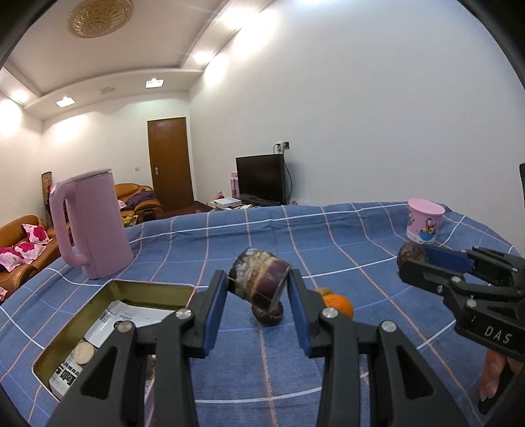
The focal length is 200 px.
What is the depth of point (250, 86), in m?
1.881
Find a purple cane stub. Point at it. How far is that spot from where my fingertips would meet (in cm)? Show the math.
Where the fingertips would meet: at (256, 277), depth ~ 13.1 cm
Purple cane stub: at (259, 278), depth ~ 10.9 cm
Forward = object depth - fingertip depth = 10.9 - 13.1 = -2.2 cm
Right of the fingertips ~ 0.1 cm
Down from the fingertips ~ -0.5 cm
Total distance = sqrt(forward**2 + right**2 + down**2) = sqrt((-2.2)**2 + 0.1**2 + (-0.5)**2) = 2.3 cm
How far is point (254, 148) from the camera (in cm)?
211.7
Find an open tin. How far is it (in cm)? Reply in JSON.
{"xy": [111, 289], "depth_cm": 22.6}
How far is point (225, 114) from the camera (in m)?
2.465
